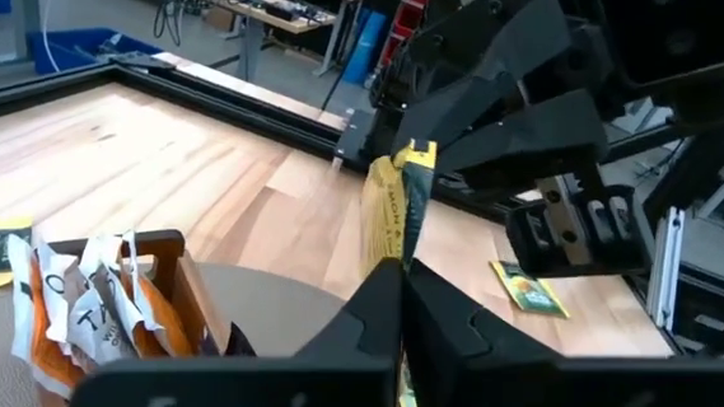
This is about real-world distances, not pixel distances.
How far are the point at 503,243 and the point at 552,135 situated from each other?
1.296ft

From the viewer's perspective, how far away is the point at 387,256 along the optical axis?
0.345ft

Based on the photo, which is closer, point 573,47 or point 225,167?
point 573,47

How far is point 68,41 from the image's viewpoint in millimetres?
2231

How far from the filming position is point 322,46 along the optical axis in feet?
11.96

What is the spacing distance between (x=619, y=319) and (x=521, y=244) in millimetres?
345

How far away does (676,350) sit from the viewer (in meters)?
0.44

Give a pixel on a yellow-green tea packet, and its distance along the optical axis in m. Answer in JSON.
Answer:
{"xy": [396, 209], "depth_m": 0.107}

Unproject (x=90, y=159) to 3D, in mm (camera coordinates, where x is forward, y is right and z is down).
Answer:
(379, -251, -41)

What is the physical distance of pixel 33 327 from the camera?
0.15m

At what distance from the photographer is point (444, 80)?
16.1 centimetres

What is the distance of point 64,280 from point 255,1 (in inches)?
70.42

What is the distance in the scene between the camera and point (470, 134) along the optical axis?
130 mm

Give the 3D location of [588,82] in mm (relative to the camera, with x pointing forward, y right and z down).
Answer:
(157, 87, -47)

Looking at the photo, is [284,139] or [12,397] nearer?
[12,397]

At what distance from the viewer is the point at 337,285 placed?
347 mm

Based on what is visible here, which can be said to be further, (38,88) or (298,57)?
(298,57)

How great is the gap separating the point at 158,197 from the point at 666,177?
58.4 centimetres
